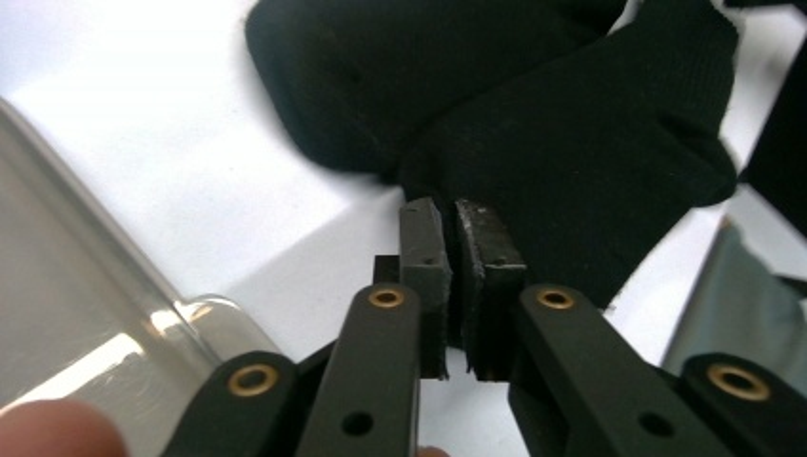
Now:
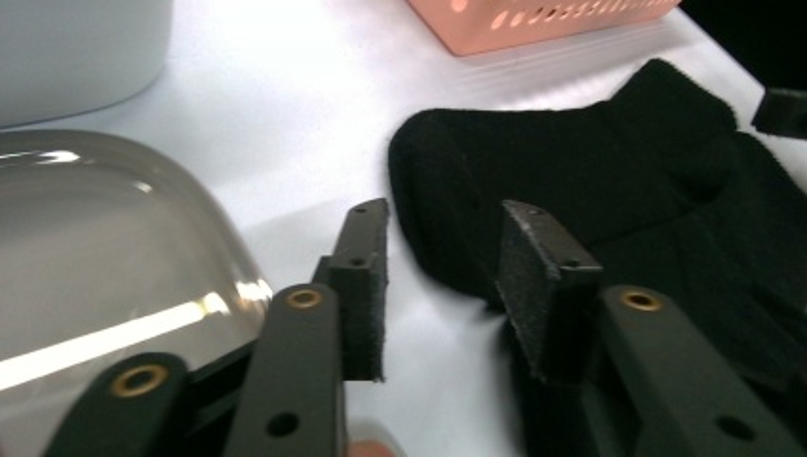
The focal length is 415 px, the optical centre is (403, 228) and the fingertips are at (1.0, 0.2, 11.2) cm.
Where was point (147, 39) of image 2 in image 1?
out of view
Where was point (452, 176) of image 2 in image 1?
[321, 50]
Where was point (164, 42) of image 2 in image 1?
out of view
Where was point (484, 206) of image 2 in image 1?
[366, 80]
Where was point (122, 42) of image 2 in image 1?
out of view
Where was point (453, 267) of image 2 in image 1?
[337, 144]
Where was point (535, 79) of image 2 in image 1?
out of view
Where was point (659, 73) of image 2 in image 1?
out of view
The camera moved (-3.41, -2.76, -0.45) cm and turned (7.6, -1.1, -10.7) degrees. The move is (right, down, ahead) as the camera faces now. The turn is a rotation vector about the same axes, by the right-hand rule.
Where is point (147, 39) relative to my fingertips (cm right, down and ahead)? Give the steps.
Match in image 1: out of view, so can't triangulate
Depth ≈ 10.6 cm
Right of the camera = (x − centre x) × depth ÷ focal length = (147 − 403) × 10.6 ÷ 415 = -6.5 cm
Down from the camera = (y − centre y) × depth ÷ focal length = (39 − 228) × 10.6 ÷ 415 = -4.8 cm
Offset = (right, down, depth) − fingertips = (-6.5, -4.8, 10.6) − (1.0, 0.2, 11.2) = (-7.5, -5.0, -0.6) cm
Is that point where the fingertips would close? no
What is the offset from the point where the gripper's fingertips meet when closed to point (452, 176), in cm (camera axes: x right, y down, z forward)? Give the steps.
Match in image 1: (321, 50)
Lens distortion: small
With the camera's turn undone = (321, 50) rotated by (-7.6, 1.1, 10.7) degrees = (361, 102)
Shift in x = 361 − 452 = -91 px
Pixels from centre = 361 − 403 = -42 px
Depth = (focal length × move right − pixels from centre × move ahead) ÷ shift = (415 × (-3.41) − (-42) × (-0.45)) ÷ (-91) = (-1415.15 − 18.9) ÷ (-91) = -1434.05 ÷ (-91) = 15.8 cm
Right of the camera = (x − centre x) × depth ÷ focal length = (452 − 403) × 15.8 ÷ 415 = 1.9 cm
Down from the camera = (y − centre y) × depth ÷ focal length = (176 − 228) × 15.8 ÷ 415 = -2.0 cm
Offset = (right, down, depth) − fingertips = (1.9, -2.0, 15.8) − (1.0, 0.2, 11.2) = (0.9, -2.2, 4.6) cm
Is that point where the fingertips would close? no
